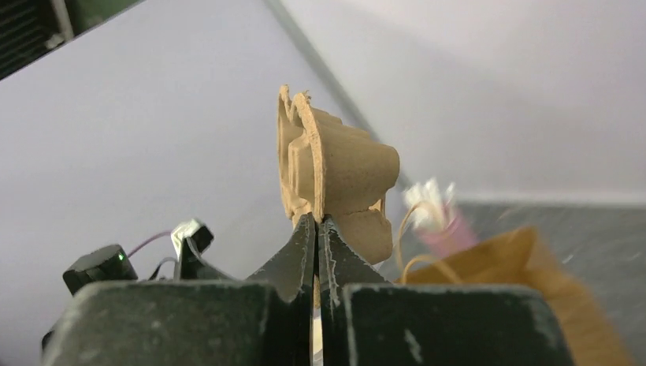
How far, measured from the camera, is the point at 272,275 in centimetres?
8.1

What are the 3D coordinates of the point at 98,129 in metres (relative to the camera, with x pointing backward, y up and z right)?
(-0.729, 0.115, -0.485)

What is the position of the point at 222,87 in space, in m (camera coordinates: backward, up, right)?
(-0.861, 0.241, -0.255)

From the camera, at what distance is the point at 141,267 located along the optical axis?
29.82 inches

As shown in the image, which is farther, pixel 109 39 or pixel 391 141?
pixel 391 141

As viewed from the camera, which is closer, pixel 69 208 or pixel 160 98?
pixel 69 208

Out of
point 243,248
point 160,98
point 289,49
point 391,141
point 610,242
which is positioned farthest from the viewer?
point 391,141

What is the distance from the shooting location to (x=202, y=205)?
0.827 meters

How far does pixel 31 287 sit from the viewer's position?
66.4 centimetres

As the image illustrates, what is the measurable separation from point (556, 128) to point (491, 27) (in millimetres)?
250

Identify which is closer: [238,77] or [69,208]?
[69,208]

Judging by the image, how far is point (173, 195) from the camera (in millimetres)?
797

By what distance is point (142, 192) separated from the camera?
76.4 cm

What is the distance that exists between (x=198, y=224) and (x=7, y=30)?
1.580 meters

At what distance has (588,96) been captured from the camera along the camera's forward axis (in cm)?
61.9

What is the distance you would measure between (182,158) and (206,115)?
4.86 inches

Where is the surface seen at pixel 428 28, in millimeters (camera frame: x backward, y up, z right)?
(-733, 333, 229)

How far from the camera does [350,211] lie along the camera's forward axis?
0.154 m

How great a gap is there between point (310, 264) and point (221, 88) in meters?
0.850

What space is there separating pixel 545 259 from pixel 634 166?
1.548ft

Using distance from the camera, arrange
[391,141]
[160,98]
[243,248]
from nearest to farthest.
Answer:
[160,98] < [243,248] < [391,141]

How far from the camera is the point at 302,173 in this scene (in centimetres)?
13.9

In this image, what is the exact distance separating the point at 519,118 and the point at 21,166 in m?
1.033
